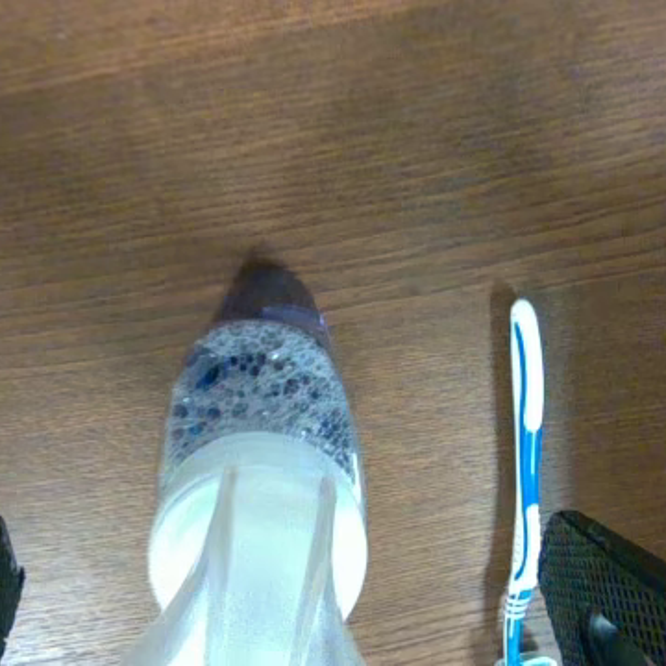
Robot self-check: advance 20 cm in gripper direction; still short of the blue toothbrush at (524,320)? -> No
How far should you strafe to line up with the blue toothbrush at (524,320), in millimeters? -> 87 mm to the right or so.
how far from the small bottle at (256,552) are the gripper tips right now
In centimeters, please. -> Approximately 0.4 cm.
